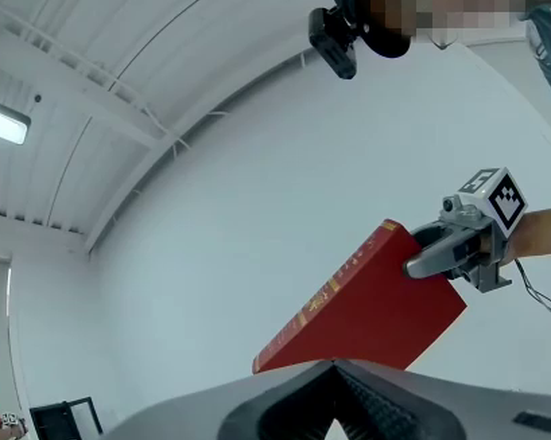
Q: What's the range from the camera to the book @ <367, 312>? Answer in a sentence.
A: Measured from the camera, the book @ <367, 312> is 21.3 cm away.
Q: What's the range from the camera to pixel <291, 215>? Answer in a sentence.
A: Measured from the camera, pixel <291, 215> is 93.3 cm away.
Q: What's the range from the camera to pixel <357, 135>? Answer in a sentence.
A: Measured from the camera, pixel <357, 135> is 90.3 cm away.
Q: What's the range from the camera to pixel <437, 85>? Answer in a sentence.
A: Measured from the camera, pixel <437, 85> is 78.7 cm away.
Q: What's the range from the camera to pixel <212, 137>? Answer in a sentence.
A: Measured from the camera, pixel <212, 137> is 156.6 cm away.
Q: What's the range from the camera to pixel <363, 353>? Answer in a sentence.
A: Measured from the camera, pixel <363, 353> is 21.7 cm away.
